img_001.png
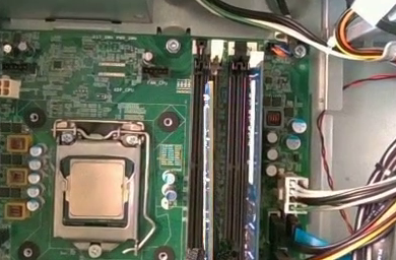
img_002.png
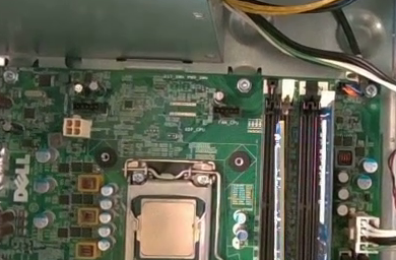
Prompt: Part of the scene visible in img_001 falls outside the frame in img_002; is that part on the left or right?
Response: Right.

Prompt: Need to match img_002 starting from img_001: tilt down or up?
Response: Up.

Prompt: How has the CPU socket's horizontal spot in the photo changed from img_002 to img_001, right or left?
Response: Left.

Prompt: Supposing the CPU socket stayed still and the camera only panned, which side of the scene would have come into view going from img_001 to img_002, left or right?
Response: Left.

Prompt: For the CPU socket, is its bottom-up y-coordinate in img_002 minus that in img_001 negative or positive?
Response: Negative.

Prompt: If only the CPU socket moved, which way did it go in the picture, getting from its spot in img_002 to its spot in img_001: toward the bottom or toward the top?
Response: Toward the top.

